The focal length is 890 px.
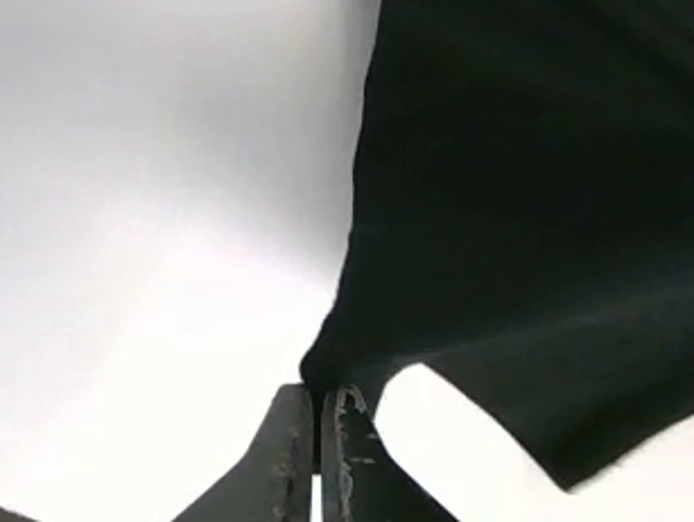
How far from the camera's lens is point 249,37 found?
0.712 feet

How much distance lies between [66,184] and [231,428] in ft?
0.267

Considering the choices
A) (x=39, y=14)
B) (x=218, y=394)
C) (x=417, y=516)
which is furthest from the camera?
(x=218, y=394)

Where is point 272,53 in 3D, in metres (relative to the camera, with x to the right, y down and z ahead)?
(-0.018, -0.051, 0.219)

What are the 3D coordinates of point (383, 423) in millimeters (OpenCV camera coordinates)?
(10, 48, 258)

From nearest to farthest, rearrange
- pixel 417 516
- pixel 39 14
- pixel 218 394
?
pixel 417 516, pixel 39 14, pixel 218 394

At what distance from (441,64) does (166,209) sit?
0.079 m

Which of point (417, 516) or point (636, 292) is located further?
point (636, 292)

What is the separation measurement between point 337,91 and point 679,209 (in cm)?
9.8

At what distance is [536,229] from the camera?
231mm

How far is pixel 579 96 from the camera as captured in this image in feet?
0.764

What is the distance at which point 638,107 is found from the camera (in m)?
0.238

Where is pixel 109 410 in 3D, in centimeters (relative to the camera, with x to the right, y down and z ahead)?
(-6.5, 4.1, 23.7)

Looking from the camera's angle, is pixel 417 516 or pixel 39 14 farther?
pixel 39 14

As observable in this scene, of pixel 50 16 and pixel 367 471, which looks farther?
pixel 50 16

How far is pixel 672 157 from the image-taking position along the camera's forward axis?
24.3cm

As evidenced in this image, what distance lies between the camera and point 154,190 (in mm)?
223

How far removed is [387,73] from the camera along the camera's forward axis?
226 millimetres

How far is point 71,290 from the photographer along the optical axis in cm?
22.5

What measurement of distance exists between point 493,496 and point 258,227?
11.6 centimetres

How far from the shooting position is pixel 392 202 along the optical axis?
0.742 ft
